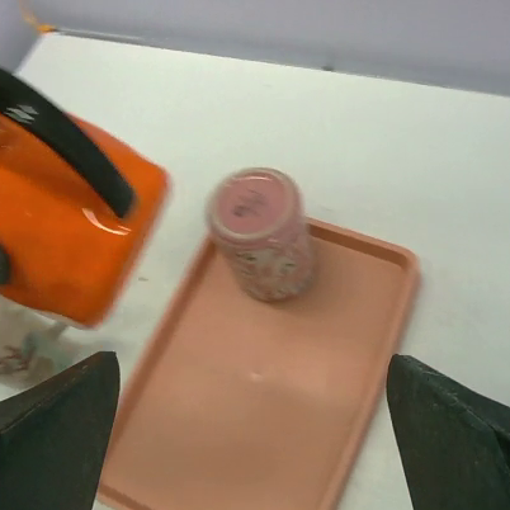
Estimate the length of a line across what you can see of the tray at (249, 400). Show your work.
True size ≈ 23.2 cm
Edges: (150, 344), (366, 430)
Size in the image = √((366 − 150)² + (430 − 344)²) = 232 px
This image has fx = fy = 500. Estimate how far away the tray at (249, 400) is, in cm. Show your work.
Distance from the camera = focal length × true size / size in the image = 500 × 23.2 / 232 = 50.0 cm
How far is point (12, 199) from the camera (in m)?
0.178
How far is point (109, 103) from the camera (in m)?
0.721
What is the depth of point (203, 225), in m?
0.601
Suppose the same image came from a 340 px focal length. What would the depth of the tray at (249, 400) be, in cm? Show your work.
Distance from the camera = focal length × true size / size in the image = 340 × 23.2 / 232 = 34.0 cm
